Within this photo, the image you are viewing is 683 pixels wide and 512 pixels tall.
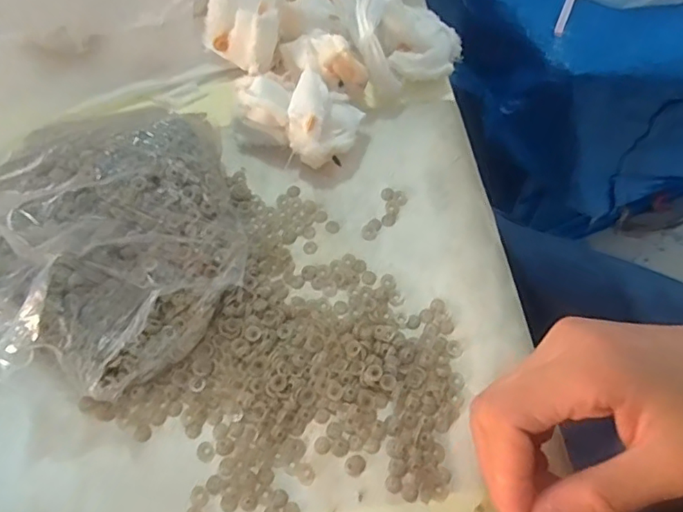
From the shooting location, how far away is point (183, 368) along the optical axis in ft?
1.038

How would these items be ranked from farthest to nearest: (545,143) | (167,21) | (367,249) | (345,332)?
(545,143)
(167,21)
(367,249)
(345,332)

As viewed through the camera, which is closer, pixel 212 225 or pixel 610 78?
pixel 212 225

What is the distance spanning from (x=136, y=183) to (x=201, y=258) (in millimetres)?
59

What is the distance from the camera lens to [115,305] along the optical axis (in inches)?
12.96

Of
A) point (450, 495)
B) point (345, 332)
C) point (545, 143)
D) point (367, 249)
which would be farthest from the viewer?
point (545, 143)

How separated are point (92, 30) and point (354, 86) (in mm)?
192

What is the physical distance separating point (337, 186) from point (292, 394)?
14.3cm

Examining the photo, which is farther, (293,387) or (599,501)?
(293,387)

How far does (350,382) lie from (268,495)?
0.236 ft

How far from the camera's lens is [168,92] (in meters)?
0.415

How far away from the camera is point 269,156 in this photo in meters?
0.385

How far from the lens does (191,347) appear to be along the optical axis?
1.038 ft

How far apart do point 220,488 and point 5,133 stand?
0.313 meters

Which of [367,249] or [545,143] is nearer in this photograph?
[367,249]

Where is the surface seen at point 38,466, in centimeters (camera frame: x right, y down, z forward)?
(-16.6, 11.6, 30.4)

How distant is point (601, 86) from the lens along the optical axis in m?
0.659

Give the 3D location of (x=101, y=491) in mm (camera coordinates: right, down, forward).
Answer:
(-127, 126, 294)

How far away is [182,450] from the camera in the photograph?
30.0cm

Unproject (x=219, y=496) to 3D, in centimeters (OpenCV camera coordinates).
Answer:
(-6.4, 12.6, 28.7)

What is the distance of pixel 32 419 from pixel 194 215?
14.7cm

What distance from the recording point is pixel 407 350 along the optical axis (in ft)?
1.024

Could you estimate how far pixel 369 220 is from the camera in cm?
35.9
